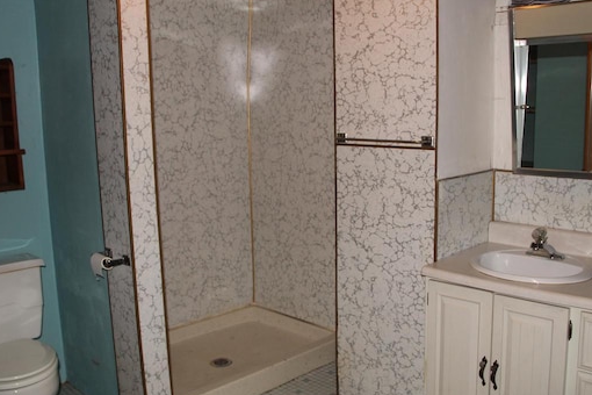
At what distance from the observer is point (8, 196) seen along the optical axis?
306 cm

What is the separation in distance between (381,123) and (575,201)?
927 millimetres

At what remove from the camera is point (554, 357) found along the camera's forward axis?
7.13 feet

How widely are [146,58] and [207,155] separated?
1.33 m

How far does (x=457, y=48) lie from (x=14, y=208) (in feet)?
7.49

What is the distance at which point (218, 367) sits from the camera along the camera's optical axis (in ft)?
11.2

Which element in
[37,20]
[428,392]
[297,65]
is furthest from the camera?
[297,65]

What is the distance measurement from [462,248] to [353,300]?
1.90ft

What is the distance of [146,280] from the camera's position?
2.62 metres

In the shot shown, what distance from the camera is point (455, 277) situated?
242 centimetres

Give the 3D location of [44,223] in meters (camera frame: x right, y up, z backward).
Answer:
(-1.31, -0.14, -3.19)

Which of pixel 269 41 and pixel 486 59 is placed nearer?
pixel 486 59

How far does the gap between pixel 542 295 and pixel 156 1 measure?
262 centimetres

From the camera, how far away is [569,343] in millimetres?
2125

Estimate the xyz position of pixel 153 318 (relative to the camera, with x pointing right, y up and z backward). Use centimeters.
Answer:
(-62, -53, -265)

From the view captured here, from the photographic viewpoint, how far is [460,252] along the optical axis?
107 inches

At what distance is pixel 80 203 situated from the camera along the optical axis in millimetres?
2925

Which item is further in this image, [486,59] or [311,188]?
[311,188]

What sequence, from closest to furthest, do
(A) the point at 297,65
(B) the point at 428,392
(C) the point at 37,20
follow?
(B) the point at 428,392
(C) the point at 37,20
(A) the point at 297,65

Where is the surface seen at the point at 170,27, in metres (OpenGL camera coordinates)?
(-0.74, 0.99, -3.57)

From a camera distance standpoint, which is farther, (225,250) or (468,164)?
(225,250)

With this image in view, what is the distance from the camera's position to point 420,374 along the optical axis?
2649mm

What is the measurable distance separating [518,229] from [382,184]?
0.70m
